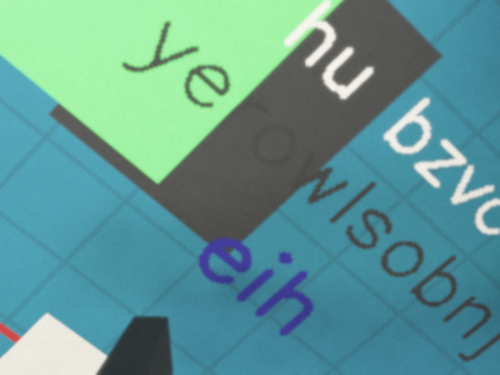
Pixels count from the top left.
- How should the TCP move vertically in its camera image, up or down, to point straight at the surface at [224, 89]?
- up
- what sideways move puts the gripper in line with the surface at [6, 156]?
- left 0.064 m
- Along the gripper's pointing direction, how far is the fingertip plane from the surface at [224, 89]?
- roughly 0.020 m
- Sideways distance, fingertips to the surface at [224, 89]?
- left 0.028 m
- how far do the fingers have to go forward to get to the surface at [6, 156]
- roughly 0.019 m
- What vertical offset, in the gripper frame, lies between the surface at [6, 156] and the gripper's approach axis?
- up 0.022 m
